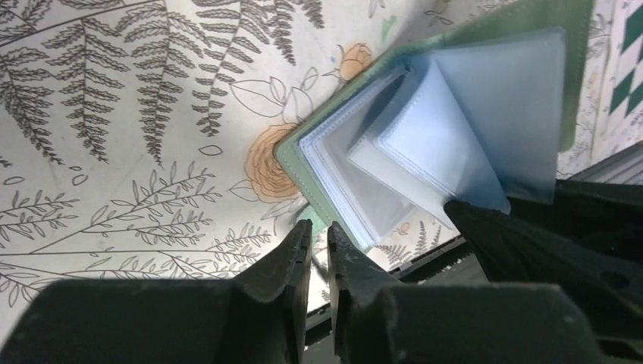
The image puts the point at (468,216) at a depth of 17.2 cm.
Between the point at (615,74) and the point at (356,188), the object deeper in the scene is the point at (615,74).
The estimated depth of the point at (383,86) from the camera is 16.0 cm.
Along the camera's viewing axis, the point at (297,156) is 15.5 cm out.
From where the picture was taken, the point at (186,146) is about 12.8 cm away.
